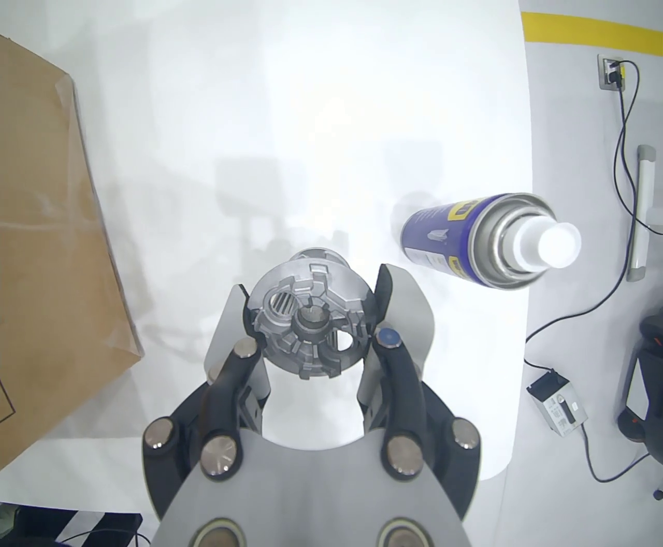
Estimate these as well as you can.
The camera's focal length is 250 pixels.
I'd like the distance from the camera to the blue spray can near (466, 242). Roughly 0.121 m
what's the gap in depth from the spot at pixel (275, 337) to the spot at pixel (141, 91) Roughly 0.064 m
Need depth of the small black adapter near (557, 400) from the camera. Roughly 0.822 m
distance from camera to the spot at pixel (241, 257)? Roughly 0.204 m
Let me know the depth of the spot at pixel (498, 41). Roughly 0.170 m
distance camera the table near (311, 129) Roughly 0.183 m
